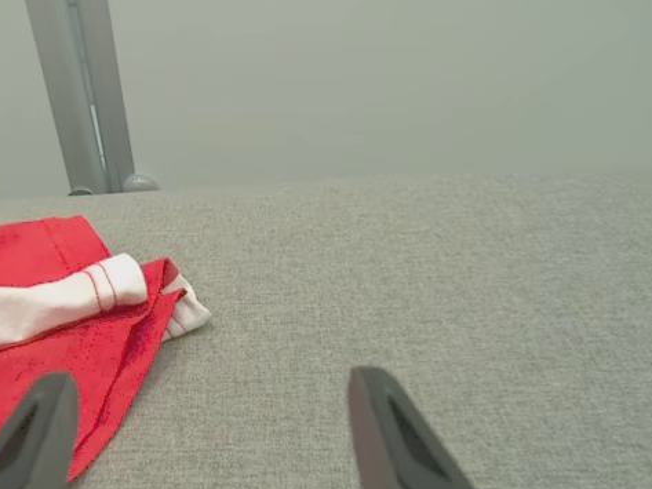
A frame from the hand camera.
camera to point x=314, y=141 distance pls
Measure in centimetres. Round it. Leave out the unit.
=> 72
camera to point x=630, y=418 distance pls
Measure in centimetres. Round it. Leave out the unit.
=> 23
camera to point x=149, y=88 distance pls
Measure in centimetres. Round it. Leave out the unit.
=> 68
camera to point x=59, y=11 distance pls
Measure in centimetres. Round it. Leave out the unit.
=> 63
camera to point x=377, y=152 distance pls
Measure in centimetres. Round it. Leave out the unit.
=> 73
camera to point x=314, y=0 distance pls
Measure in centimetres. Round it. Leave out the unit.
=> 65
